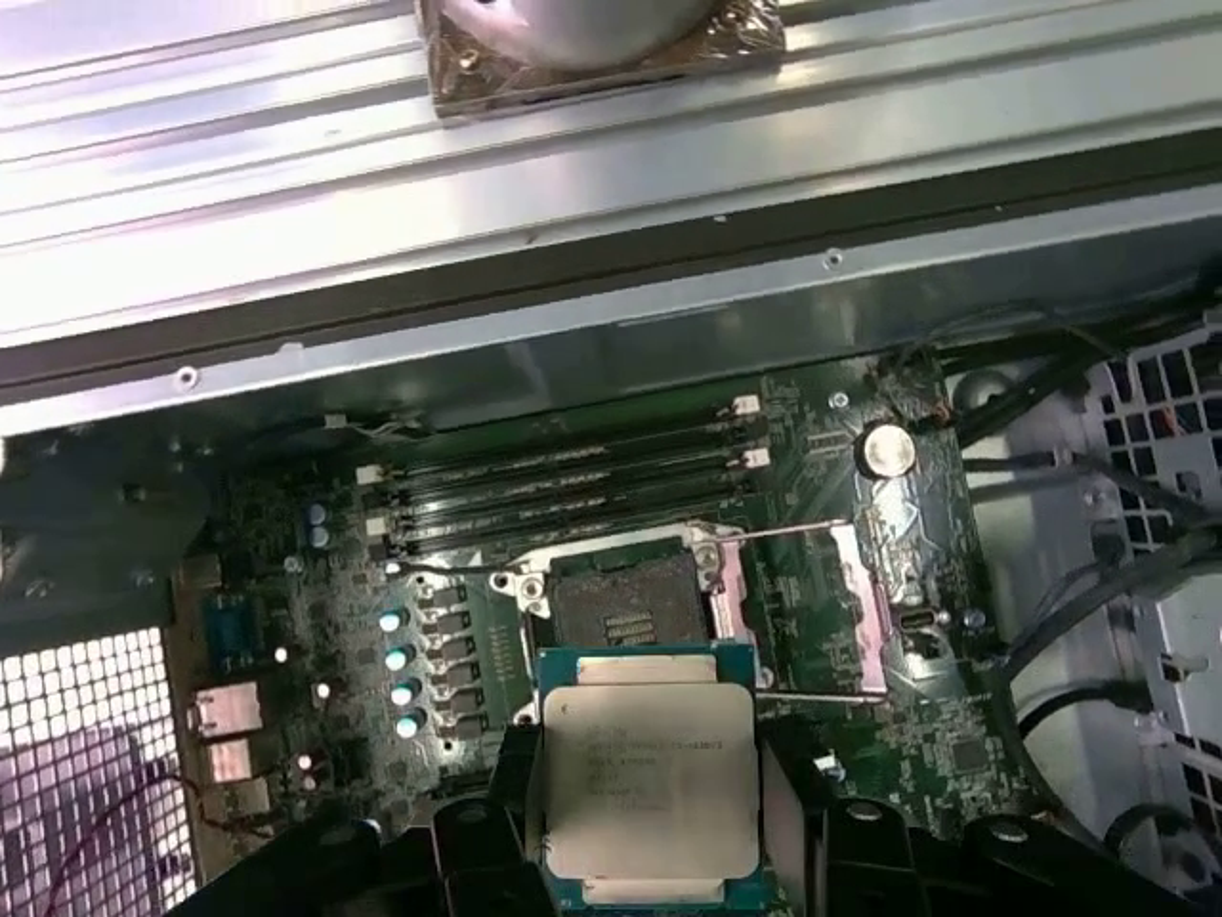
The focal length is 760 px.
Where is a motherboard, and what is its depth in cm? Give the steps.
Pixel: (783, 511)
Edge pixels: (210, 691), (988, 586)
Size in the image = sqrt((988 - 210)^2 + (691 - 586)^2) = 785 px
Physical size: about 29.6 cm
Depth = focal length * physical size / size in the image = 760 * 29.6 / 785 = 28.7 cm
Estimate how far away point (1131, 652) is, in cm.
31.1
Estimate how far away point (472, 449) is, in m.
0.306
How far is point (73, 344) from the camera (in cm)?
16.0
